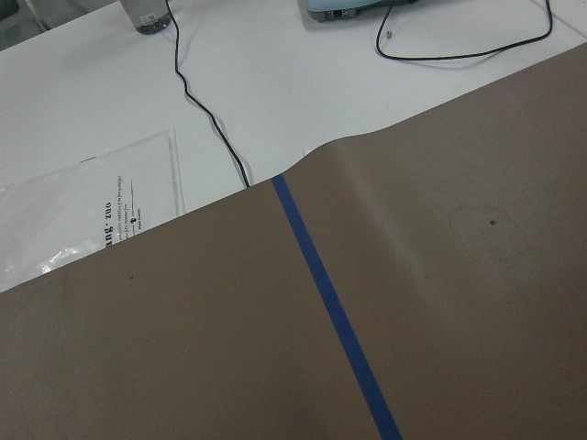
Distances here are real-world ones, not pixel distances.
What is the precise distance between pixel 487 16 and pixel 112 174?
1.770 feet

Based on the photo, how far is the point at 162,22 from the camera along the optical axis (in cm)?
72.8

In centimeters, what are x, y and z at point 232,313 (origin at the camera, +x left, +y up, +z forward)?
(4.3, -6.3, 29.5)

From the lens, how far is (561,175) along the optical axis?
0.295m

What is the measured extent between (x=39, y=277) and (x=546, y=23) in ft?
2.076

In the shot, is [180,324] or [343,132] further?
[343,132]

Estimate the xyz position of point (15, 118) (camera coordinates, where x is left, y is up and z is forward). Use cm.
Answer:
(45.3, 16.9, 68.9)

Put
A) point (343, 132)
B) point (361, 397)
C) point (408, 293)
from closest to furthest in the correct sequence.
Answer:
point (361, 397)
point (408, 293)
point (343, 132)

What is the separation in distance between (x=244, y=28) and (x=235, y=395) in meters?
0.593

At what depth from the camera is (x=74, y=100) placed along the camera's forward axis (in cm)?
67.8

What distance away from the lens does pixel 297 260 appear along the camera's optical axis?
0.306 m

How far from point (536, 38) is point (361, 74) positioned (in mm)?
215

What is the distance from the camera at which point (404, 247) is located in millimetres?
292

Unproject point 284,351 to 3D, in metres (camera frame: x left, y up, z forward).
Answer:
(0.006, -0.082, 0.272)

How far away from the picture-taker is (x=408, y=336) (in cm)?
25.9

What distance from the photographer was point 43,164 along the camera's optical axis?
1.984 feet

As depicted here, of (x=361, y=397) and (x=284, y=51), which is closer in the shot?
(x=361, y=397)

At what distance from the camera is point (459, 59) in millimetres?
534

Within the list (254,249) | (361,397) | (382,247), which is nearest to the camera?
(361,397)

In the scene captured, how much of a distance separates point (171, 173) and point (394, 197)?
31.8 centimetres

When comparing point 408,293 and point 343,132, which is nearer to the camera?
point 408,293

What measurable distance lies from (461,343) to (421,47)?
1.443ft

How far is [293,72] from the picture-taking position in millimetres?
593
